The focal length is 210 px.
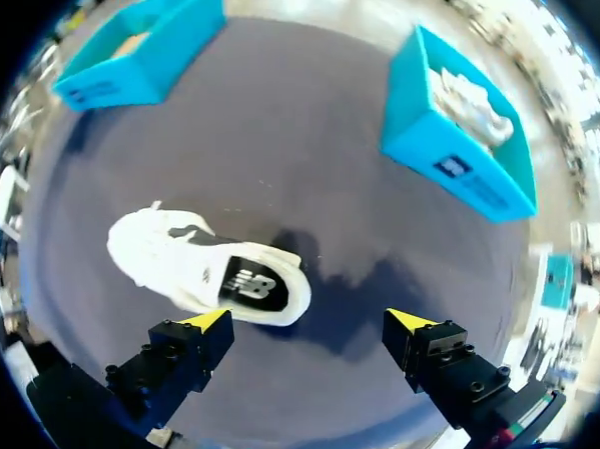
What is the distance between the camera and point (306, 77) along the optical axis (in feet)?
1.052

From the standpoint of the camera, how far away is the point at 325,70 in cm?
32.9

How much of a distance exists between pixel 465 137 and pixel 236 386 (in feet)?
1.630

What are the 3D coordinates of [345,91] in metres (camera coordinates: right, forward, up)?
(0.080, 0.328, 0.248)

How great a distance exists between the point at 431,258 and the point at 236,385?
1.304 feet

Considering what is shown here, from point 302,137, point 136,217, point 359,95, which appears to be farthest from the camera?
point 359,95

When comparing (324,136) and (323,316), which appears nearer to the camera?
(323,316)

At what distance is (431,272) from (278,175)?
1.005 ft

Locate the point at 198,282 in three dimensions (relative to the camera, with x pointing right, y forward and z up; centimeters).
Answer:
(-9.9, 18.3, -5.5)

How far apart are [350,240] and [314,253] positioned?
0.057 meters

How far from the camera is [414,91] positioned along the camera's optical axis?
0.745 feet

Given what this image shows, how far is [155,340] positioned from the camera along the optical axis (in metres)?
0.066

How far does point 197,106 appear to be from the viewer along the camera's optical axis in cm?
28.9

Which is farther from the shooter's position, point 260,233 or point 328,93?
point 328,93

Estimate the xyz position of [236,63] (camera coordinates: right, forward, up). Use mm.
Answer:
(-125, 306, 313)

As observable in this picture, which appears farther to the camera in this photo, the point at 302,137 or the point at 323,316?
the point at 302,137

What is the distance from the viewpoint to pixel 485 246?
0.346 meters

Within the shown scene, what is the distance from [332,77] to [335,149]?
166 mm

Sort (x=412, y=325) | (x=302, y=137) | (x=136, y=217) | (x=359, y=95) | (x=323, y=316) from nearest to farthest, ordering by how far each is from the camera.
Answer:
(x=412, y=325)
(x=136, y=217)
(x=323, y=316)
(x=302, y=137)
(x=359, y=95)

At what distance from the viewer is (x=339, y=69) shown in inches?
13.14

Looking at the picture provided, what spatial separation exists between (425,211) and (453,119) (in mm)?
240

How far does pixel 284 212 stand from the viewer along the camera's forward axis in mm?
293

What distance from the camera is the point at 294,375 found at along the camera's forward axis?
270 mm
